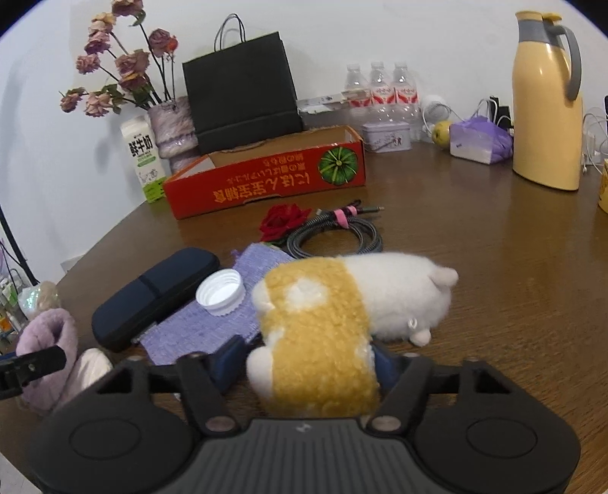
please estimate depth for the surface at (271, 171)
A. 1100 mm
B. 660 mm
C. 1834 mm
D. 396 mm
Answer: D
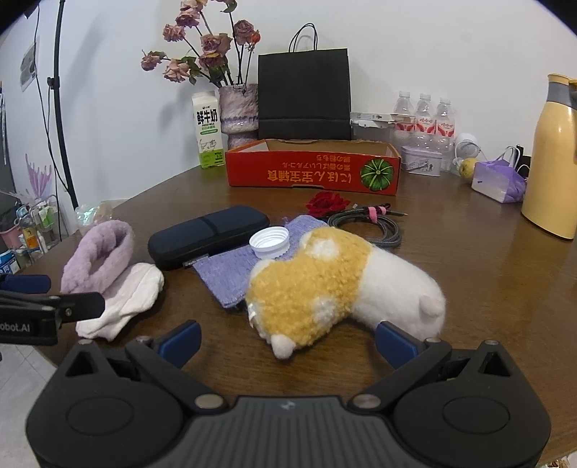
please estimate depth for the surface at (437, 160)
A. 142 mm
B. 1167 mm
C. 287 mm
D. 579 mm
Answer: D
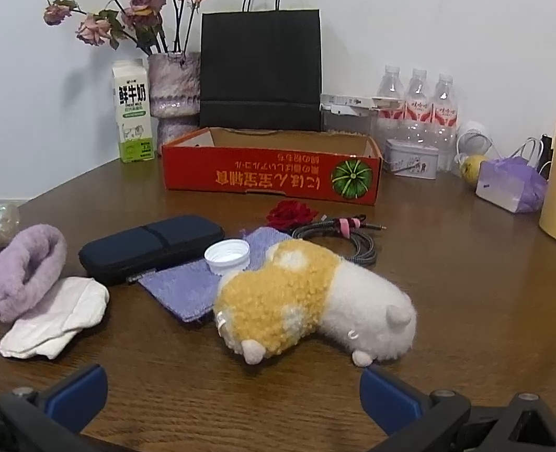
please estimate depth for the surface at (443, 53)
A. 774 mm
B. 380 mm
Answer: A
